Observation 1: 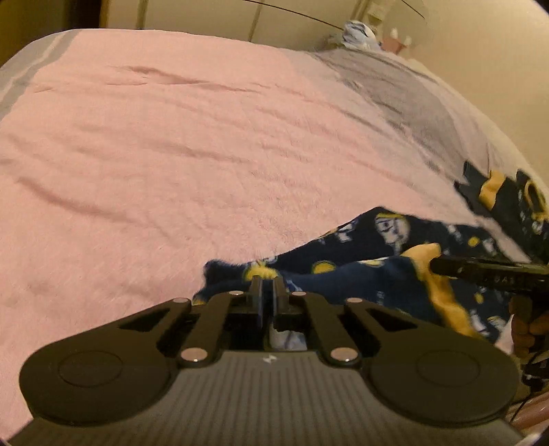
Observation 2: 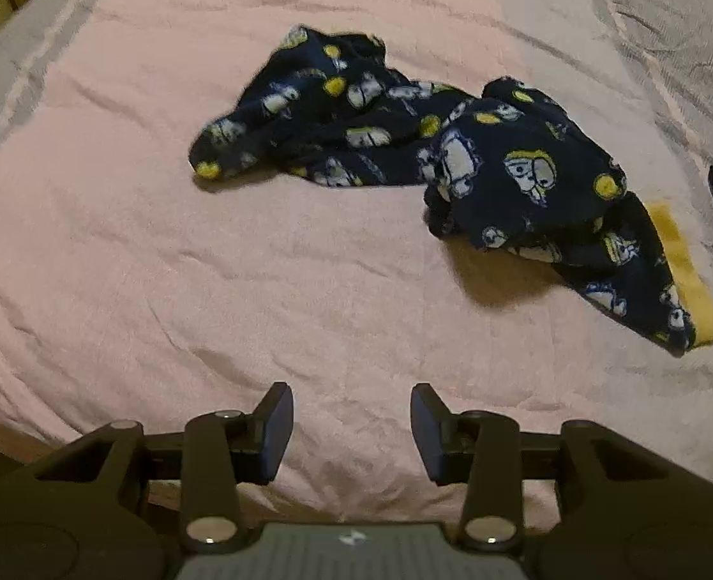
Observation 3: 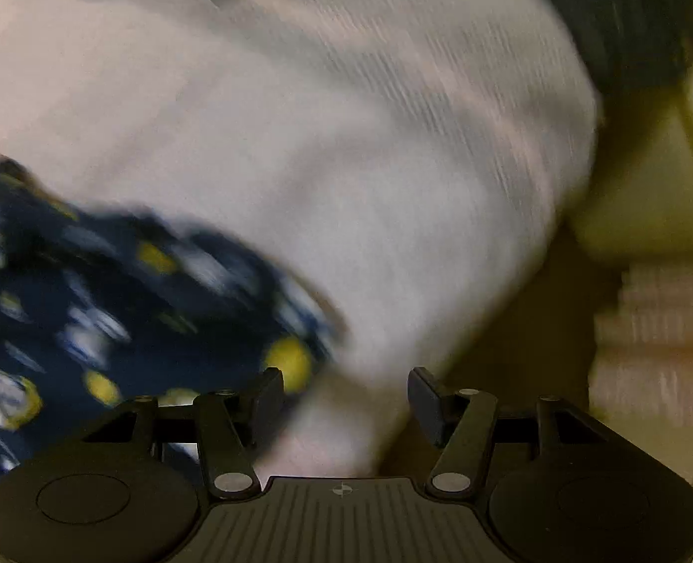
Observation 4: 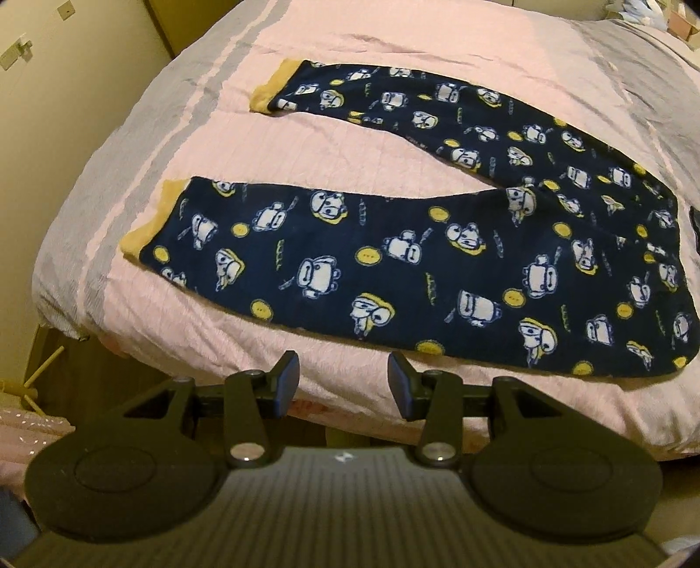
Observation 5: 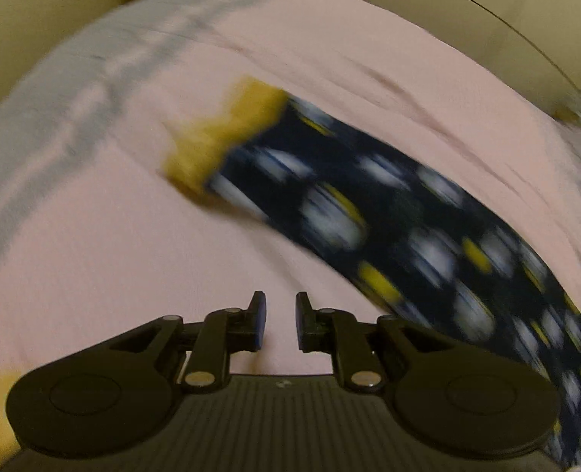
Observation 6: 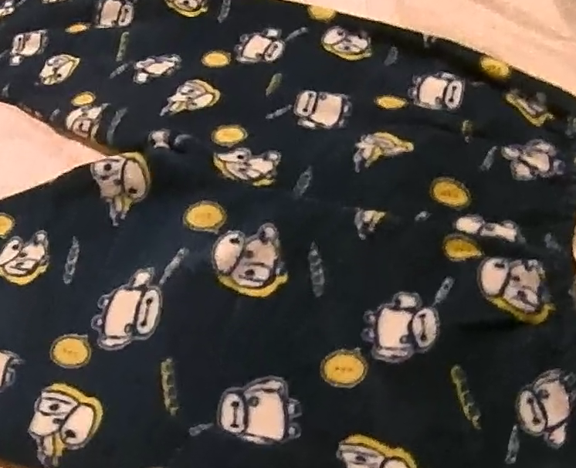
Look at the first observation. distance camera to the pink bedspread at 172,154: 31.3 centimetres
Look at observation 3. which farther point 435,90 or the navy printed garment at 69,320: point 435,90
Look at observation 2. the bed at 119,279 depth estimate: 50.3 centimetres
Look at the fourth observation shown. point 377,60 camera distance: 60.2 centimetres
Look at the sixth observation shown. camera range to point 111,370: 37.5 centimetres
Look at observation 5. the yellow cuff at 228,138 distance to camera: 26.9 centimetres
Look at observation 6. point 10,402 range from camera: 36.0 centimetres
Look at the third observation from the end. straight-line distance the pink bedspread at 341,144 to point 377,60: 29.8 centimetres
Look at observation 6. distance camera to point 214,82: 54.9 centimetres
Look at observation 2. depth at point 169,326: 46.9 centimetres
